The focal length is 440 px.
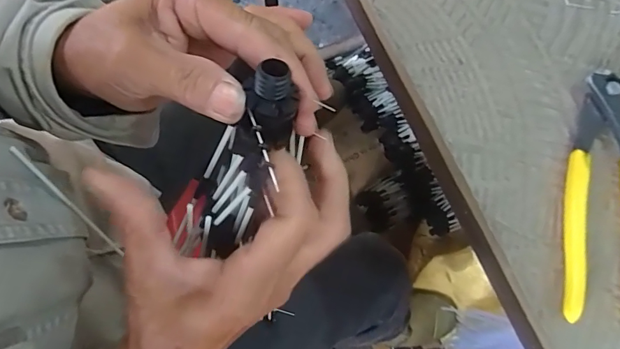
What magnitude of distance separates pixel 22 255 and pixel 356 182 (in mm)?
818

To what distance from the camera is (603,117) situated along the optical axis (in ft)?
0.963

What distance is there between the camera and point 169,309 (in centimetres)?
18.7

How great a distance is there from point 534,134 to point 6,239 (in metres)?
0.307

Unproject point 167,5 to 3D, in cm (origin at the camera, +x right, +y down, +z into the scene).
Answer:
(-6.2, -7.3, 19.1)

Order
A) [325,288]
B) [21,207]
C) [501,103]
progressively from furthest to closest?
[325,288] → [501,103] → [21,207]

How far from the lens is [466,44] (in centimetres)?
31.0

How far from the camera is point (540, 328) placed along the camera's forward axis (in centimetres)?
25.9

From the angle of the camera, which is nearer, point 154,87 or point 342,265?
point 154,87

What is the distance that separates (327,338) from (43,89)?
340 mm

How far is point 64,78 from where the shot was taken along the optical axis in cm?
21.4

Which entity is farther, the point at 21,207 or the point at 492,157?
the point at 492,157

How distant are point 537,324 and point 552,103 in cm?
14.8

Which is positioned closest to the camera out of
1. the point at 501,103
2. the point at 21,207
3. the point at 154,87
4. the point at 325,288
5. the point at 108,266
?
the point at 154,87

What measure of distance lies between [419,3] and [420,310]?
646mm

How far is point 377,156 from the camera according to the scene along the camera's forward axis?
3.193 feet

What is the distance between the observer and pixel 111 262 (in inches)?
13.67

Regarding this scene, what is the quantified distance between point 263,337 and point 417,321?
48.8 centimetres

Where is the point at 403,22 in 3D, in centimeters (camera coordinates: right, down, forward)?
(6.7, -10.8, 31.4)

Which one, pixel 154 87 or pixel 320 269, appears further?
pixel 320 269

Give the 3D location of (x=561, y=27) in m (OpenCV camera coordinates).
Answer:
(0.182, -0.106, 0.320)

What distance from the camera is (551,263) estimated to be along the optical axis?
0.270 m

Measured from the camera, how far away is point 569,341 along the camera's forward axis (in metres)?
0.253
